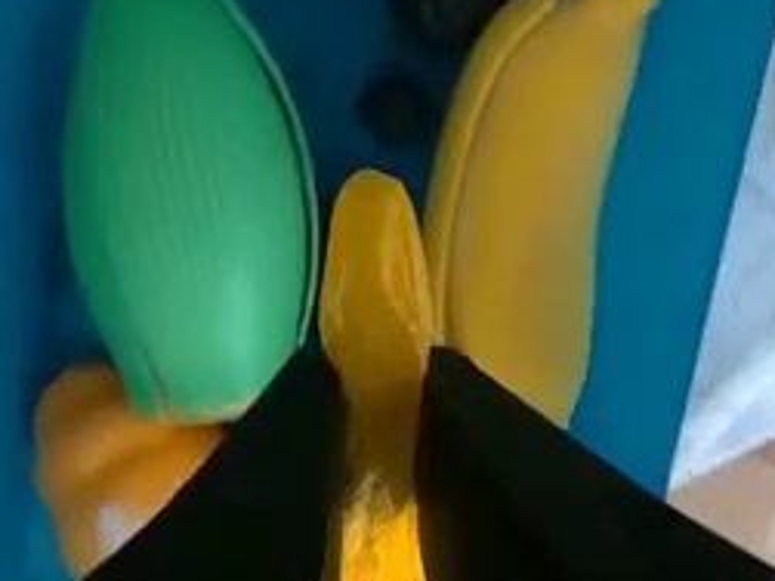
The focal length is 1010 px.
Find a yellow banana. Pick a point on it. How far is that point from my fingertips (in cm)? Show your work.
Where the fingertips would meet: at (390, 394), depth ≈ 10.9 cm
Yellow banana: at (551, 69), depth ≈ 18.4 cm
Ahead = object depth − fingertip depth = 18.4 − 10.9 = 7.5 cm
Right of the fingertips ≈ 3.7 cm
Down from the fingertips ≈ -4.6 cm
Total distance = √(ahead² + right² + down²) = √(7.5² + 3.7² + (-4.6)²) = 9.5 cm
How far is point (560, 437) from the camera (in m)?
0.082
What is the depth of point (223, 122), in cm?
18.3
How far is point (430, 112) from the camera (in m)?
0.218
